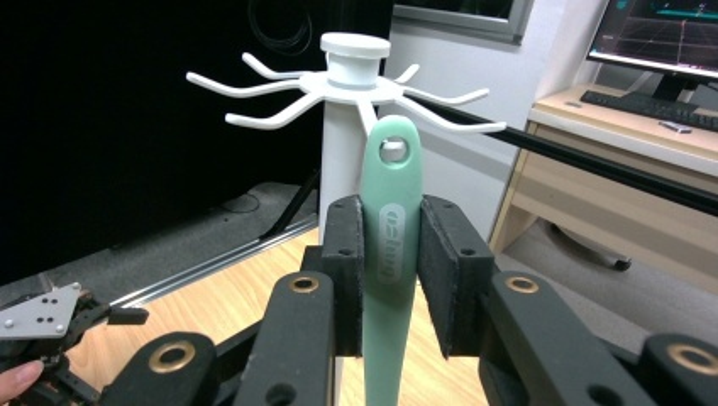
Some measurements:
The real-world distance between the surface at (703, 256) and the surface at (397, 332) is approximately 1444mm.
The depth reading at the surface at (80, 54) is 1063mm.
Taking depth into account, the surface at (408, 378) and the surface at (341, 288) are 479mm apart.
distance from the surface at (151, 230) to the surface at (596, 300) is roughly 1884mm
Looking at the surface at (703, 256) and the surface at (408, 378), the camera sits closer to the surface at (408, 378).
